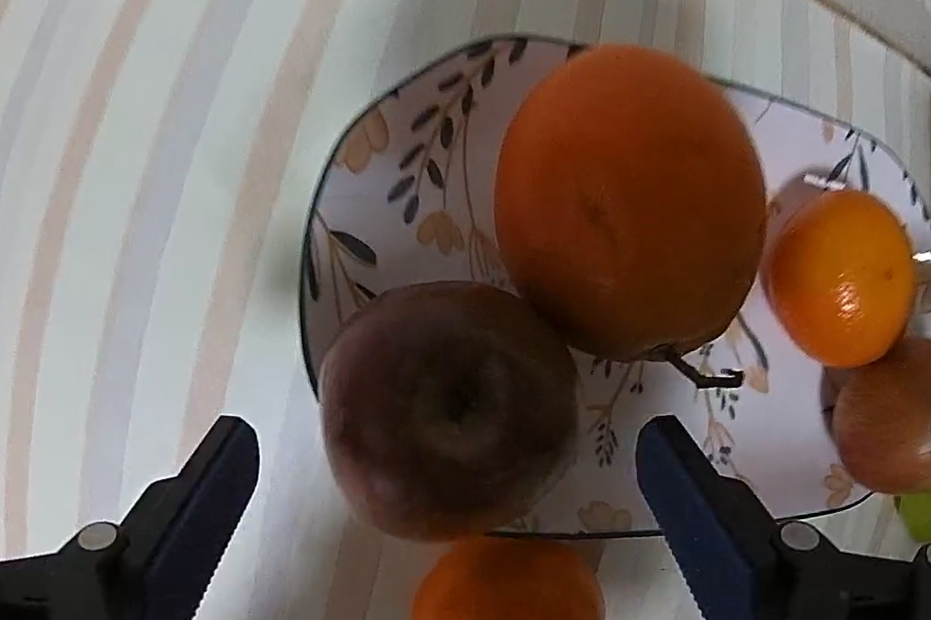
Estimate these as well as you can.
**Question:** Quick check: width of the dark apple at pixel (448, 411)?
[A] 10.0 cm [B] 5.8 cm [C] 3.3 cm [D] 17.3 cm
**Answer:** [B] 5.8 cm

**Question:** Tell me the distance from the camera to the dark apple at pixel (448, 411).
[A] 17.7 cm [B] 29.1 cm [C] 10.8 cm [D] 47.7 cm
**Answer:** [C] 10.8 cm

